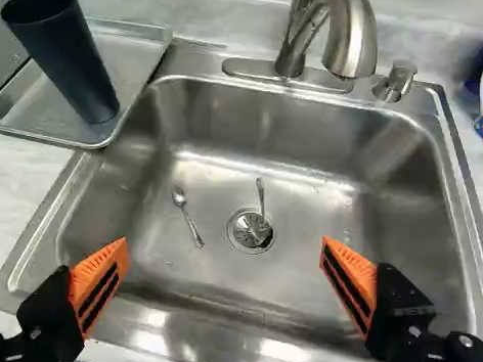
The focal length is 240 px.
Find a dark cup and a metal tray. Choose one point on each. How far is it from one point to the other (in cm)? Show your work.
Dark cup: at (73, 68), depth: about 32.9 cm
Metal tray: at (27, 108), depth: about 43.2 cm
Offset in the image plane: about 14.8 cm
Depth offset = 43.2 - 32.9 = 10.3 cm
Distance = sqrt(offset in the image plane^2 + depth offset^2) = sqrt(14.8^2 + 10.3^2) = 18.0 cm
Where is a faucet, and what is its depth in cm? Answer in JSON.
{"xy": [339, 1], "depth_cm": 24.3}
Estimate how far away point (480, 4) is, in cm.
39.9
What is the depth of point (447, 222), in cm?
35.4
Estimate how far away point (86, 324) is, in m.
0.128
